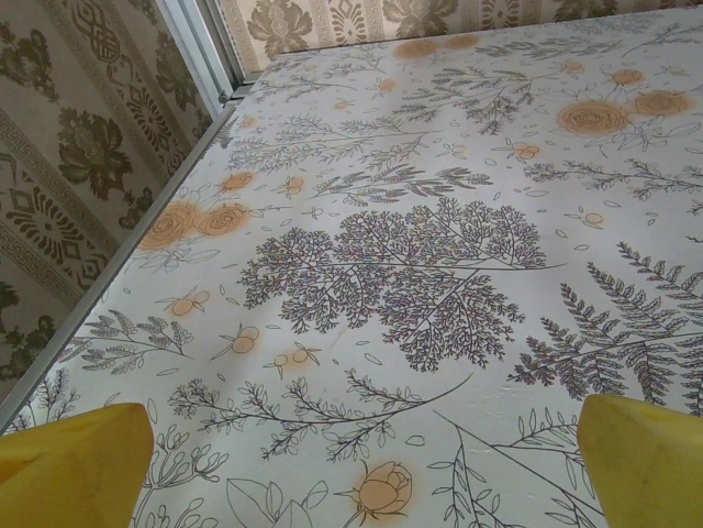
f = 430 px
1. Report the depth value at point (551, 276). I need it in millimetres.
195 millimetres.
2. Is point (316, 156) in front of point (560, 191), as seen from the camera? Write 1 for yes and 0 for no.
0
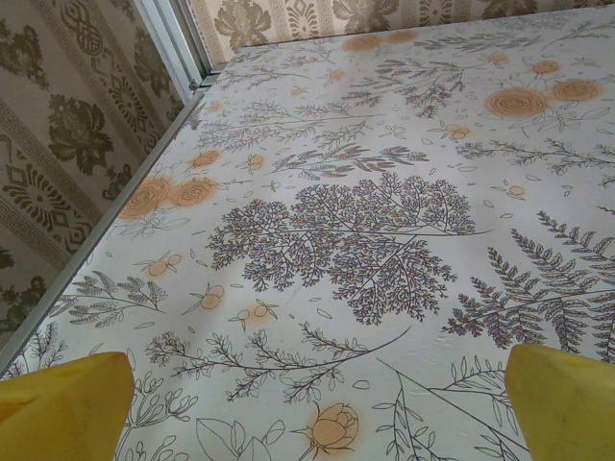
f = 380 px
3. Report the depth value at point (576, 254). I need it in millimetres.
180 millimetres.
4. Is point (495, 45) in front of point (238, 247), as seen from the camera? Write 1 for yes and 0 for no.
0
